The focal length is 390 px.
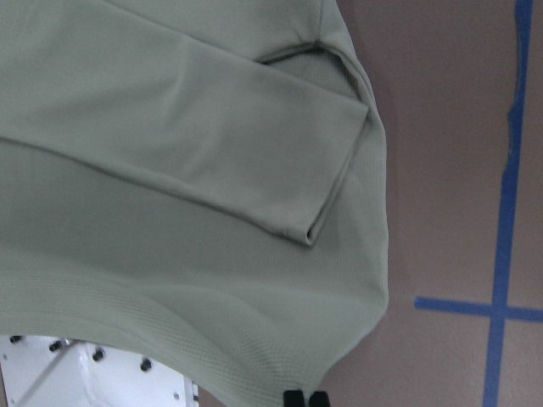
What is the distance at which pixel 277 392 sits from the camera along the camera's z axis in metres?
0.160

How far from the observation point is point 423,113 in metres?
0.284

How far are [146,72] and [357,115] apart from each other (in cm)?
17.9

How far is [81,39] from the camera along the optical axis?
344 mm

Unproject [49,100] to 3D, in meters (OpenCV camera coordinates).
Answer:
(-0.196, -0.090, 0.345)

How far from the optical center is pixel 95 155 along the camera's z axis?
33.8 centimetres

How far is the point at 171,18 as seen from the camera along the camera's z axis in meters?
0.322

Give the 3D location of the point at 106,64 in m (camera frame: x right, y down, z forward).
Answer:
(-0.144, -0.120, 0.339)

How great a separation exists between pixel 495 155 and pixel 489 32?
0.083m

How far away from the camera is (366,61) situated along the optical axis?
0.950 feet

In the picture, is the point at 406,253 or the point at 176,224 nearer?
the point at 406,253

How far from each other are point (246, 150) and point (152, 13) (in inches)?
5.51

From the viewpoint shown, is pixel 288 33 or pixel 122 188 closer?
pixel 288 33

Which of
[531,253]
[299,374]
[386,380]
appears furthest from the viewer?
[386,380]

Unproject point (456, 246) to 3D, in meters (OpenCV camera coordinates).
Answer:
(0.137, 0.033, 0.292)

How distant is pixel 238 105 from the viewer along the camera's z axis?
12.50 inches

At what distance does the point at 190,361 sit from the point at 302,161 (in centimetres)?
17.9

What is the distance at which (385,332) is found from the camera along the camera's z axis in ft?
1.049

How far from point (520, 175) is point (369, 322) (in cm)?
14.9

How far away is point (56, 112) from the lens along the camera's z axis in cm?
34.4

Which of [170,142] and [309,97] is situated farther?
[170,142]

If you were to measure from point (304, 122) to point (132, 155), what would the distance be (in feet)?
0.486

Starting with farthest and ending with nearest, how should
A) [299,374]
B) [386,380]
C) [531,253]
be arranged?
[386,380], [531,253], [299,374]
